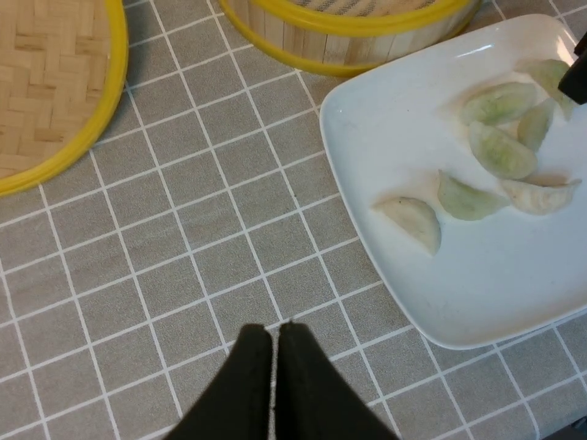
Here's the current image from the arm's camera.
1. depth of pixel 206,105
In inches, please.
18.6 in.
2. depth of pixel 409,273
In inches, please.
16.7 in.
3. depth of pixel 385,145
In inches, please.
18.0 in.
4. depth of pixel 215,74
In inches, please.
18.9 in.
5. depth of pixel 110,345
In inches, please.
16.2 in.
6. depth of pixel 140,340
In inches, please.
16.3 in.
